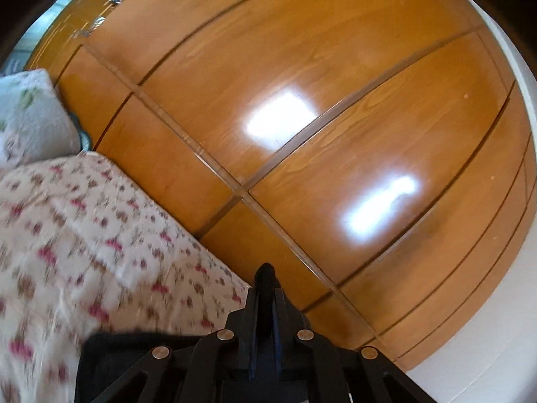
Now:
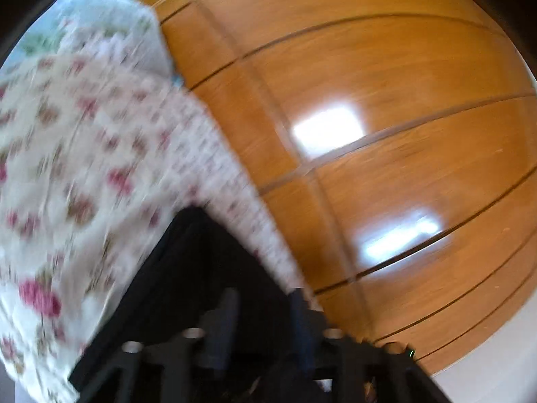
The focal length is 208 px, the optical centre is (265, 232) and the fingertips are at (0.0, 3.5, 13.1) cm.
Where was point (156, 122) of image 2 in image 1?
[38, 233]
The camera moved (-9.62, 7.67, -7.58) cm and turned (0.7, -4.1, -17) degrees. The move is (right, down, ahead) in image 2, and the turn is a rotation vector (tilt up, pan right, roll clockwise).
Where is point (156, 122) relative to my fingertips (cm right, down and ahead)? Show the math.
Same point in image 1: (38, 233)
Lens distortion: too large to triangulate
Depth ≈ 23.0 cm
Right of the camera ≈ -15.1 cm
Down from the camera ≈ -15.2 cm
From the fingertips = (right, down, depth) - fingertips = (-15.1, -15.2, 23.0) - (0.0, 3.5, 13.1) = (-15.1, -18.7, 9.9) cm
Between the fingers? no
